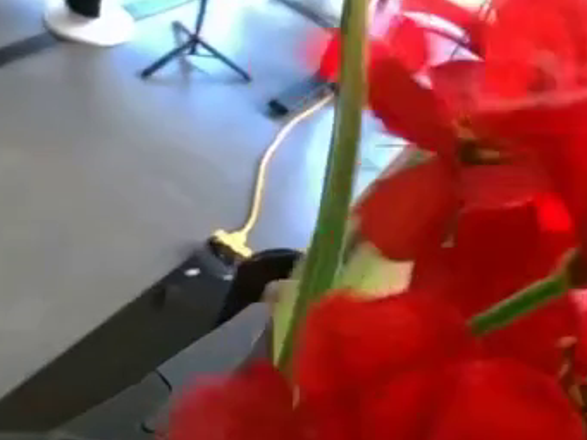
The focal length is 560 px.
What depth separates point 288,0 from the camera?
2.546 metres

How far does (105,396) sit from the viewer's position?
67.3 cm

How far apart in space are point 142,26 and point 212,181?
2.572ft

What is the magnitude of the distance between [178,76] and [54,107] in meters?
0.445

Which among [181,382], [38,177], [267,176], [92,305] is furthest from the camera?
[267,176]

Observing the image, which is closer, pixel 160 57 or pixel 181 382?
pixel 181 382

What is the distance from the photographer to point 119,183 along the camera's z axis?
150.9cm

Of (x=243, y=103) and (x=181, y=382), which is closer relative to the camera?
(x=181, y=382)

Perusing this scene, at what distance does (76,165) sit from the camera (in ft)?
4.939

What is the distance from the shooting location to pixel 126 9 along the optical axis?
6.856 ft

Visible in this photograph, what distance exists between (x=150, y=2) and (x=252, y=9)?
446 millimetres

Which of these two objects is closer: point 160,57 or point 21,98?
point 21,98

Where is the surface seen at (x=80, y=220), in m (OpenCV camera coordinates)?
(-0.524, 0.003, 1.384)

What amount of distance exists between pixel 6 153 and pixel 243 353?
1.569 m

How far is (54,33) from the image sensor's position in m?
1.853

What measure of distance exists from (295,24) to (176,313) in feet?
6.279

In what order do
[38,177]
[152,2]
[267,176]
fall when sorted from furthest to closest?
[152,2] > [267,176] > [38,177]

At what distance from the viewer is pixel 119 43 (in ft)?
6.321

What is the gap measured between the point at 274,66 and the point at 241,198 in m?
0.763

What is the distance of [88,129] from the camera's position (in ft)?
5.283

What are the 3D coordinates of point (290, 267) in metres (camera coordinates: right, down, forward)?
(-0.002, 0.034, 0.397)

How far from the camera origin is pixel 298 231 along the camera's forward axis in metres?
1.596

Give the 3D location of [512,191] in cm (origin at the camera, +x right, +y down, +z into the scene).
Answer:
(2.8, -0.4, 7.1)
